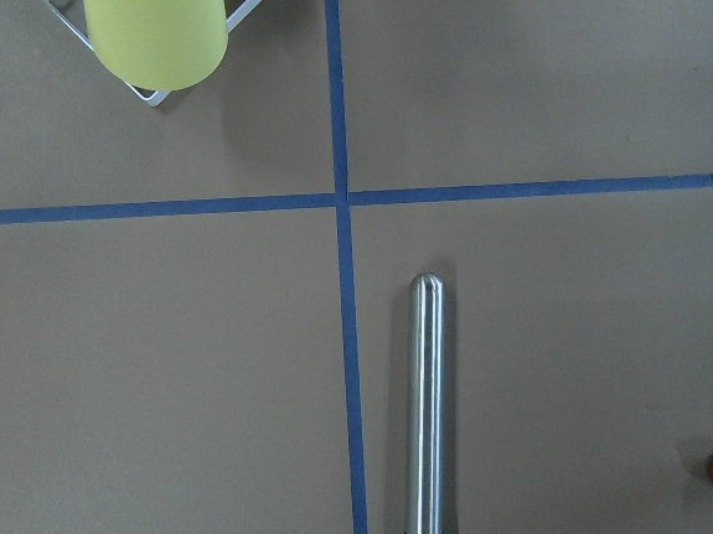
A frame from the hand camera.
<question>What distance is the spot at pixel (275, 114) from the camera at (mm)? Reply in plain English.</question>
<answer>The z-distance from the camera to the spot at pixel (275, 114) is 402 mm.</answer>
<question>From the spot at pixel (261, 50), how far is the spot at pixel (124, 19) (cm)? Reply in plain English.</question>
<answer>The real-world distance between the spot at pixel (261, 50) and the spot at pixel (124, 19) is approximately 14.2 cm.</answer>
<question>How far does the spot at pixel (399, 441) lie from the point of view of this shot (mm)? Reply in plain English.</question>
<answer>The distance between the lens and the spot at pixel (399, 441) is 400 mm.</answer>
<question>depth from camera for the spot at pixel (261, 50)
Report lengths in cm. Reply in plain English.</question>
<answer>The camera is separated from the spot at pixel (261, 50) by 40.2 cm.</answer>
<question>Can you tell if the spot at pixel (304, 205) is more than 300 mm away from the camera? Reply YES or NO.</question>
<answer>YES</answer>
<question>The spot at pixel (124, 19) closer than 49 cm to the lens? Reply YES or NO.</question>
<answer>YES</answer>
